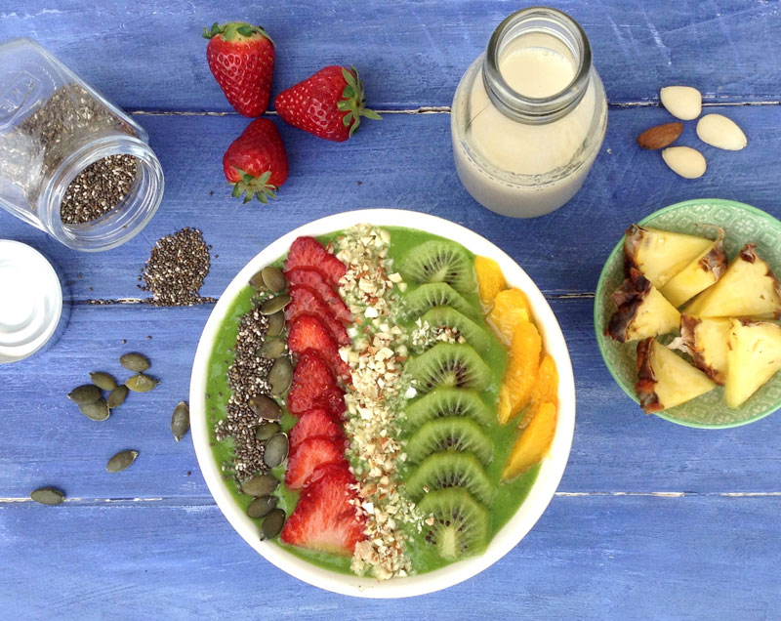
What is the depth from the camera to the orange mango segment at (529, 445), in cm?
50.3
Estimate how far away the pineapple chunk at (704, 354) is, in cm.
50.0
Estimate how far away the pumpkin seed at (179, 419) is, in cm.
57.1
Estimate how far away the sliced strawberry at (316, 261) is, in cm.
52.0
